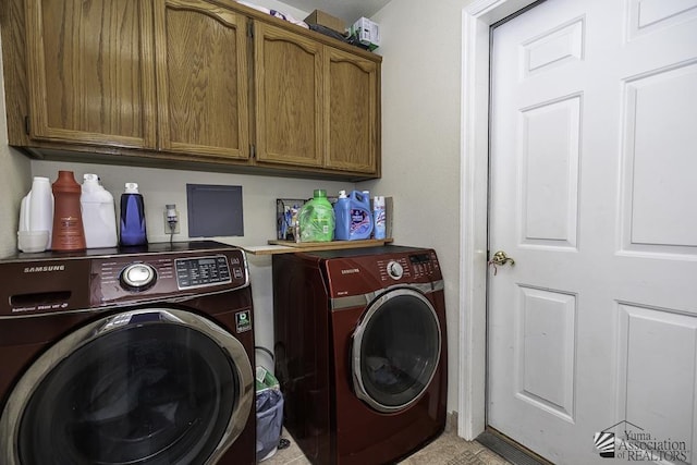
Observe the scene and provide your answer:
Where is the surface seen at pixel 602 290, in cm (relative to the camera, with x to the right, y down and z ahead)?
(102, 23, 121)

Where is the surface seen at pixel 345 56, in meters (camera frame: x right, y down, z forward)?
(-0.02, -1.05, 1.81)

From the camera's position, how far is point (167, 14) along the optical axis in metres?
1.30

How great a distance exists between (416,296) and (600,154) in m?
0.95

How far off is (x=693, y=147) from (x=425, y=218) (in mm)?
1036

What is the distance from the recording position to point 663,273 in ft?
3.49

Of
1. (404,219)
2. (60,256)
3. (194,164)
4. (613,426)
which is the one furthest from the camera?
(404,219)

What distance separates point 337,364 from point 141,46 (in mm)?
1547

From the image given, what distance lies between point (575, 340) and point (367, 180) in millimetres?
1452

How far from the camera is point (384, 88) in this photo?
1957 mm

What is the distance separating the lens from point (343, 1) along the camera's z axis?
6.19ft

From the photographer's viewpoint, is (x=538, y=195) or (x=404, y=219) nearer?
(x=538, y=195)

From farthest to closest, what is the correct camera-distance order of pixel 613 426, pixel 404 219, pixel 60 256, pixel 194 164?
pixel 404 219, pixel 194 164, pixel 613 426, pixel 60 256

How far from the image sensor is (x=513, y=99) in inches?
57.9

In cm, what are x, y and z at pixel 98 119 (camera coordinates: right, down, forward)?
(-99, -45, 121)

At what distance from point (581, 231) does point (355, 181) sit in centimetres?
138

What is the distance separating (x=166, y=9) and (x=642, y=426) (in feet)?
8.29

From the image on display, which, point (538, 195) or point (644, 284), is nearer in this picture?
point (644, 284)

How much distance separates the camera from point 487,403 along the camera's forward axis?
5.35 ft

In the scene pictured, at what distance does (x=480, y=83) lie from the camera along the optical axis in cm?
150

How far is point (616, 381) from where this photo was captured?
1188 millimetres

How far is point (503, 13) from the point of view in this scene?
4.66ft

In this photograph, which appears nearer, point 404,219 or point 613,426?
point 613,426
